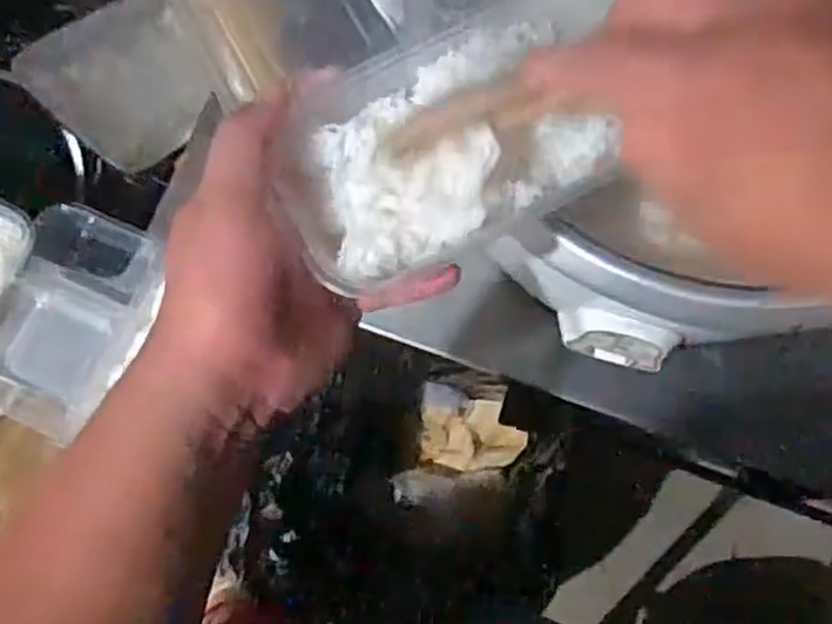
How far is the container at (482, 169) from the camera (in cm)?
37.0
